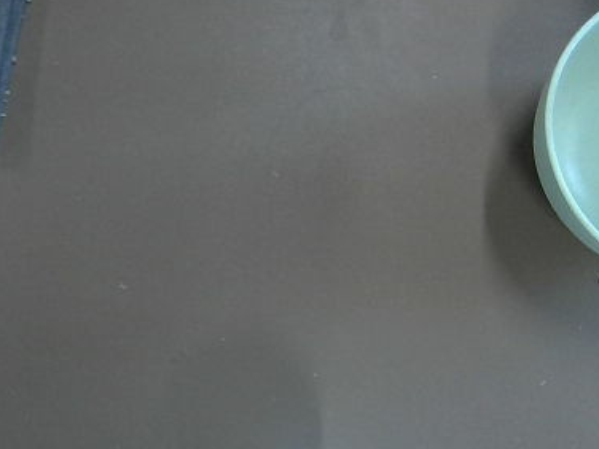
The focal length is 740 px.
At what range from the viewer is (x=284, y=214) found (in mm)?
364

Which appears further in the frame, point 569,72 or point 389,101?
point 389,101

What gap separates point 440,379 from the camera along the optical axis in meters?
0.362

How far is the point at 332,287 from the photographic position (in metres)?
0.362

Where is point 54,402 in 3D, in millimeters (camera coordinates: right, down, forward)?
(-115, 84, 342)

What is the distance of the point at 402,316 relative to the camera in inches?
14.31

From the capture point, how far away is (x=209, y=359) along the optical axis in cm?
35.2

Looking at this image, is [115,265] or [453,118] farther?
[453,118]

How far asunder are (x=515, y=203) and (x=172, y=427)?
0.659 feet

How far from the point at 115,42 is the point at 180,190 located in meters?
0.083

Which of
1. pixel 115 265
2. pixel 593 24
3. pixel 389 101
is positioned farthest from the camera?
pixel 389 101

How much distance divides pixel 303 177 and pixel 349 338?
8.2 cm

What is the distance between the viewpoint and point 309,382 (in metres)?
0.355

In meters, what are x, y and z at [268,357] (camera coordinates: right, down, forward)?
(-0.015, 0.064, 0.354)

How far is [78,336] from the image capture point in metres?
0.346

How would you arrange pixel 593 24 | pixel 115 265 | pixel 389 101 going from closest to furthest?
pixel 593 24
pixel 115 265
pixel 389 101

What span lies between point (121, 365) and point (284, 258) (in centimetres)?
9.3

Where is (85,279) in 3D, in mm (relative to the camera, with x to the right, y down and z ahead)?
(-103, 27, 350)

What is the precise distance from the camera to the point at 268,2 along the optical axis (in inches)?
14.81

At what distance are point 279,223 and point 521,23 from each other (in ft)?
0.539

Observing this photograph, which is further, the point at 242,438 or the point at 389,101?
the point at 389,101

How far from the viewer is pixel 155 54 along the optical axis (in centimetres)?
36.7

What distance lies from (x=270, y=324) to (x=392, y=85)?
0.136 m
